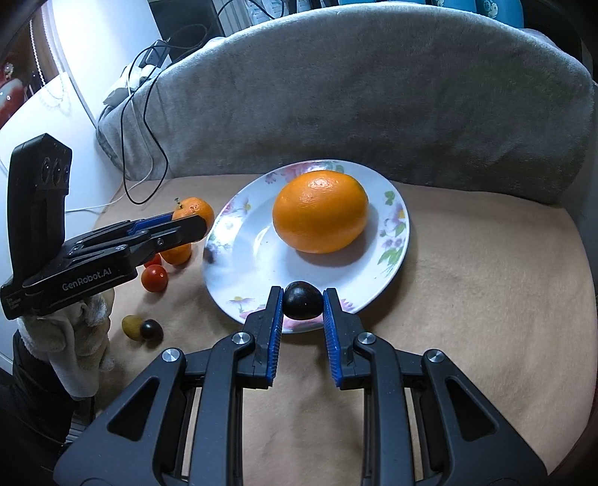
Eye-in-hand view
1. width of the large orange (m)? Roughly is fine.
The breadth of the large orange is about 0.07 m.
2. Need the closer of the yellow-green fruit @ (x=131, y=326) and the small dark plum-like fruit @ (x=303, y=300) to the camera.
In this photo, of the yellow-green fruit @ (x=131, y=326) and the small dark plum-like fruit @ (x=303, y=300), the one closer to the camera is the small dark plum-like fruit.
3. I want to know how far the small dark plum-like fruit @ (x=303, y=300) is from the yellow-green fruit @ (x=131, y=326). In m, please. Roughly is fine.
Measured in 3D, the distance from the small dark plum-like fruit @ (x=303, y=300) to the yellow-green fruit @ (x=131, y=326) is 0.19 m.
